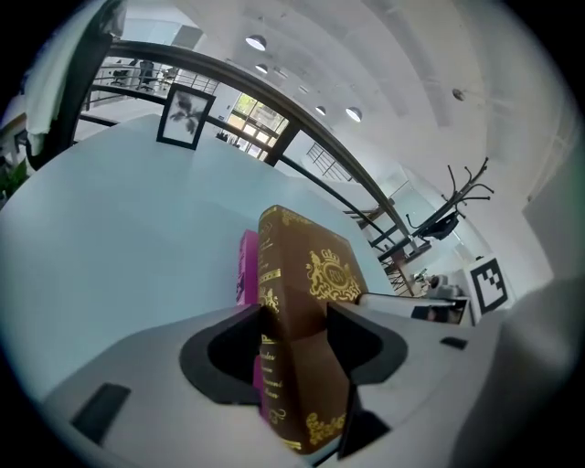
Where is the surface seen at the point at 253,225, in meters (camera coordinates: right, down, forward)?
(-0.082, -0.018, 0.271)

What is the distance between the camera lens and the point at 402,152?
281.6 cm

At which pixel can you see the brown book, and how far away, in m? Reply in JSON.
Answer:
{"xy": [315, 274], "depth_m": 0.132}

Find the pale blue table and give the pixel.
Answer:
(110, 237)

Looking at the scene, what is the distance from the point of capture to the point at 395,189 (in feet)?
13.058

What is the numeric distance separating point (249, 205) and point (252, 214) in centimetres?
2.8

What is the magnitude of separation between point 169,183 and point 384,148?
193.45 inches

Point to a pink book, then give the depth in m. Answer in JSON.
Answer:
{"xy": [247, 271], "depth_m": 0.169}

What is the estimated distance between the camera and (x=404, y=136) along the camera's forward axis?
2.739m

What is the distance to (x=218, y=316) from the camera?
77mm

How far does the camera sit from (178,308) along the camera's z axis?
113mm

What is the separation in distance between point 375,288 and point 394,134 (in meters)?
4.831

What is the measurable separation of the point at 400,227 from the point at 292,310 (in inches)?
63.66

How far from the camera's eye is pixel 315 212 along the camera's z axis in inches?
20.89

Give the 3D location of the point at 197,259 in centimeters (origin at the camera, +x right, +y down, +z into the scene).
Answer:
(-12.9, 3.3, 16.2)

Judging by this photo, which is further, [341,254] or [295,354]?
[341,254]

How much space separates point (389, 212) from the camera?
1.072 metres

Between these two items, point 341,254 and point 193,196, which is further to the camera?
point 193,196

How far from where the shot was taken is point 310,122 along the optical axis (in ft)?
1.690

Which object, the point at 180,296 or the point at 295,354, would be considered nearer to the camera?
the point at 295,354
